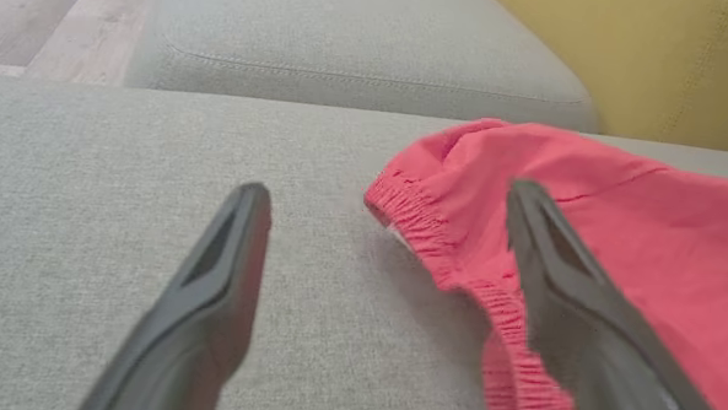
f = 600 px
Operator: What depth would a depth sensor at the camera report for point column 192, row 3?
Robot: Approximately 68.0 centimeters.
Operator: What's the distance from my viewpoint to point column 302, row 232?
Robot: Approximately 31.9 centimeters.
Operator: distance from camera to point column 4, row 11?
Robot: Approximately 137.6 centimeters.
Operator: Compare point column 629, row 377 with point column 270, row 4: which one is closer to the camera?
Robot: Point column 629, row 377.
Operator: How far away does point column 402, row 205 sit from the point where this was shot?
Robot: Approximately 28.1 centimeters.
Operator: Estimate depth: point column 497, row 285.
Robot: Approximately 24.5 centimeters.
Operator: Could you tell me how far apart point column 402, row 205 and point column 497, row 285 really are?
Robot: Approximately 6.0 centimeters.
